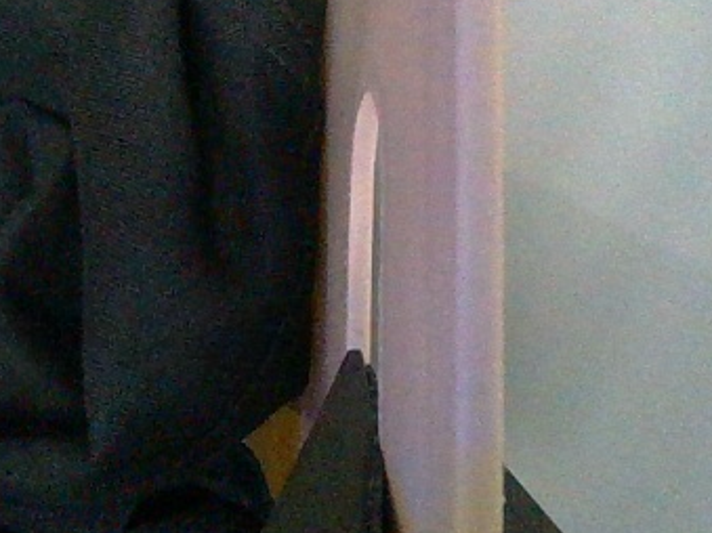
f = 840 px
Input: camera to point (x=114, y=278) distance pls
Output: Estimated at 13.2 cm.
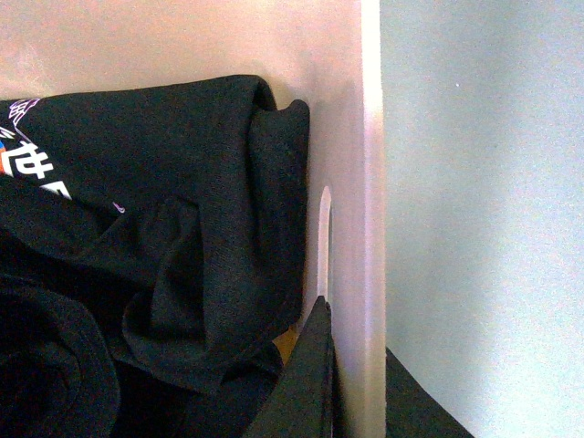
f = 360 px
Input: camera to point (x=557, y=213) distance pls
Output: Estimated at 35.0 cm.
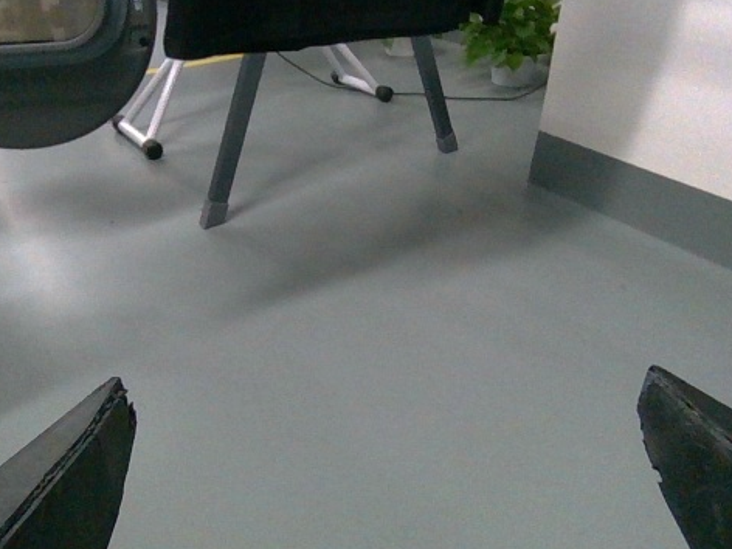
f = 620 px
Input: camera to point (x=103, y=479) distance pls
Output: Estimated at 8.6 cm.
